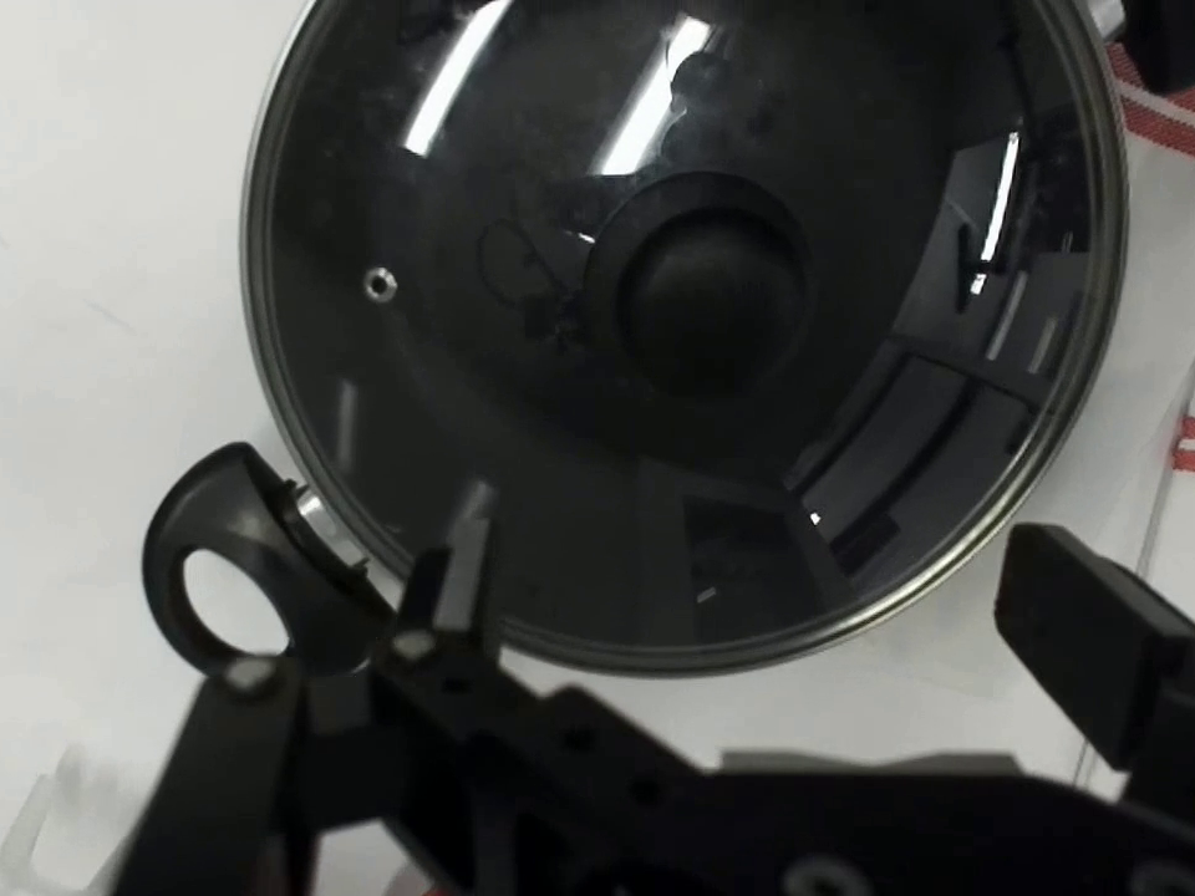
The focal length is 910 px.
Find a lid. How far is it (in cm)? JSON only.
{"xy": [682, 250], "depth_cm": 20.9}
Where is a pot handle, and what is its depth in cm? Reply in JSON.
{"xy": [229, 514], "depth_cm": 27.7}
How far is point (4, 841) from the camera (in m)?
0.414
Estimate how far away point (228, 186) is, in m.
0.354
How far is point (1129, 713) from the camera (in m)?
0.127
